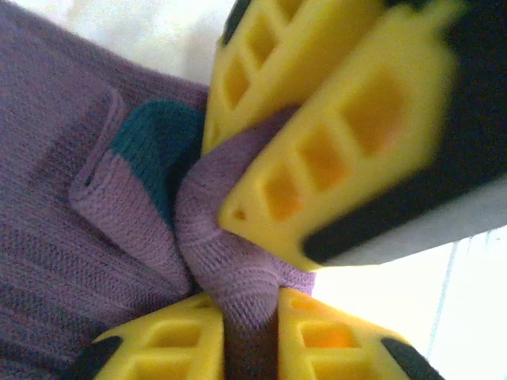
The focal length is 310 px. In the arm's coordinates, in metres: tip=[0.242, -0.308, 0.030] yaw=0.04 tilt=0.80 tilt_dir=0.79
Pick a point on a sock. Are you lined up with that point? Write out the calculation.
Sock: pixel (238, 270)
Spot straight below the gripper: (227, 296)
Error right in the picture ≈ -0.014 m (measured parallel to the ground, though from here the point appears right of the landing spot)
Error up in the picture ≈ 0.015 m
Picture right, in the arm's axes = (cos(yaw), sin(yaw)) = (cos(0.04), sin(0.04)) = (0.999, 0.040)
Picture up, in the arm's axes = (-sin(yaw), cos(yaw)) = (-0.040, 0.999)
Move = error right × picture right + error up × picture up = -0.014 × (0.999, 0.040) + 0.015 × (-0.040, 0.999) = (-0.015, 0.014) m
New position = tip + move = (0.242, -0.308) + (-0.015, 0.014) = (0.227, -0.294) m
Length of the move = √((-0.015)² + 0.014²) = 0.021 m
Lined up (within 0.02 m)? 0.021 ≥ 0.02, so no
